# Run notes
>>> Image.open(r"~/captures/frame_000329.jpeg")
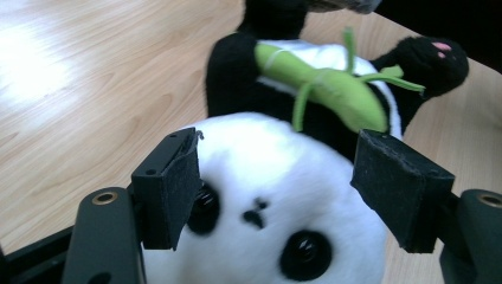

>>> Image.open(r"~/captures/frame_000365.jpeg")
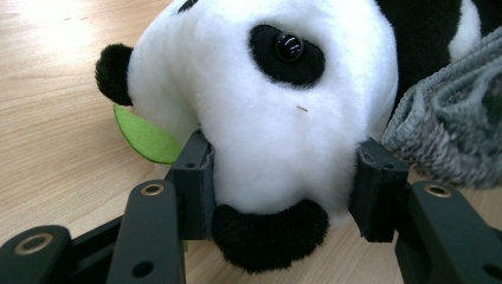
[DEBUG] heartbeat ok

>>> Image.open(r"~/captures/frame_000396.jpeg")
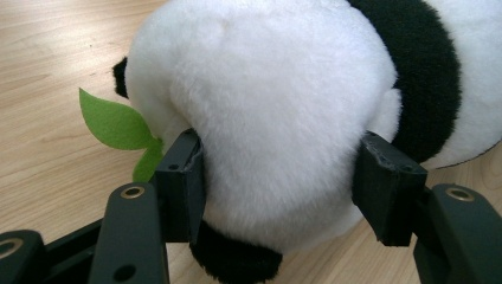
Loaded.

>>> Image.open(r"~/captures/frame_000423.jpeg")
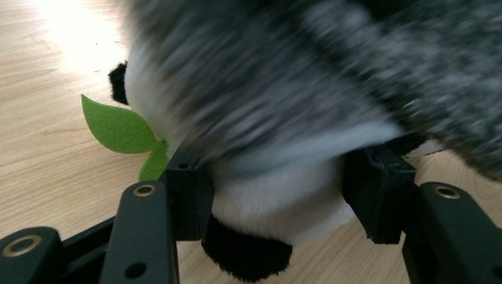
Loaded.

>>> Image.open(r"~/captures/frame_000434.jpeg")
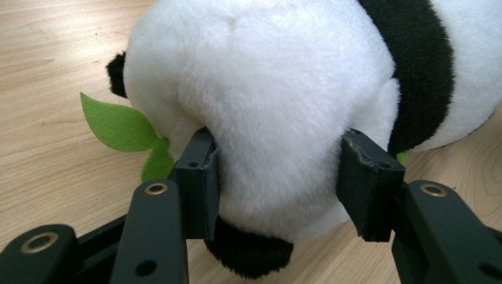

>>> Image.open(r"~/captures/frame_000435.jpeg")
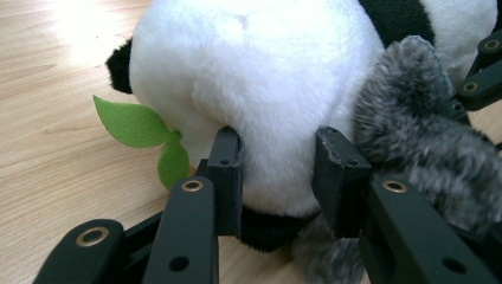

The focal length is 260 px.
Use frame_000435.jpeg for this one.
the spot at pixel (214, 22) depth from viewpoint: 0.11 meters
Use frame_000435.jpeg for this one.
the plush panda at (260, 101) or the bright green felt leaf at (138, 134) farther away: the bright green felt leaf
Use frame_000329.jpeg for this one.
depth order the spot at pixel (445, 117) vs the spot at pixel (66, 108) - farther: the spot at pixel (445, 117)
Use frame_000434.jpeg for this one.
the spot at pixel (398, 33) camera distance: 0.11 meters
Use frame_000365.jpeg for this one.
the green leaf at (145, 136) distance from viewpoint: 0.12 meters
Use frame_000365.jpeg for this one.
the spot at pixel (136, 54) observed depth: 0.12 meters
